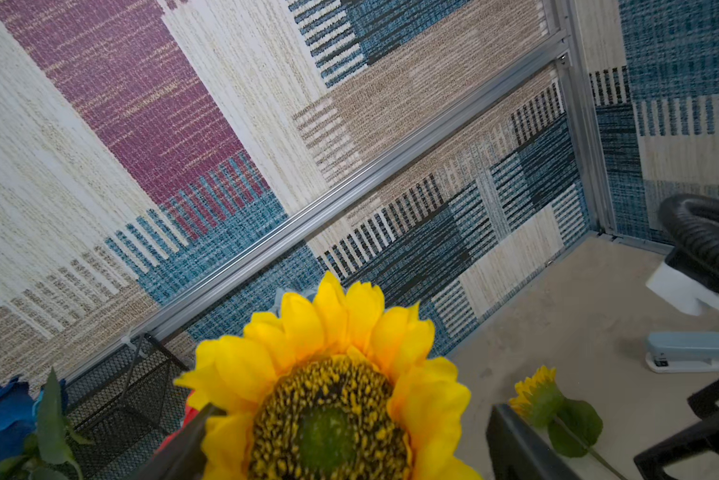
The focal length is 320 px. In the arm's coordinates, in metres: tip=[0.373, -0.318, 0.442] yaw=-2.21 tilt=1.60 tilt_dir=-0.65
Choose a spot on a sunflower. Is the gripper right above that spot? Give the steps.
Sunflower: pixel (332, 442)
Spot straight below the gripper: (367, 419)
Gap right in the picture ≈ -0.006 m
Gap up in the picture ≈ -0.008 m
Picture right, in the arm's axes = (cos(yaw), sin(yaw)) = (cos(-2.21), sin(-2.21)) = (-0.597, -0.803)
Picture up, in the arm's axes = (-sin(yaw), cos(yaw)) = (0.803, -0.597)
Move = gap right × picture right + gap up × picture up = -0.006 × (-0.597, -0.803) + (-0.008) × (0.803, -0.597) = (-0.003, 0.010) m
Goal = tip + move = (0.373, -0.318) + (-0.003, 0.010) = (0.370, -0.308) m
Length of the move = √((-0.003)² + 0.010²) = 0.010 m
Lined up (within 0.02 m)? 0.010 < 0.02, so yes
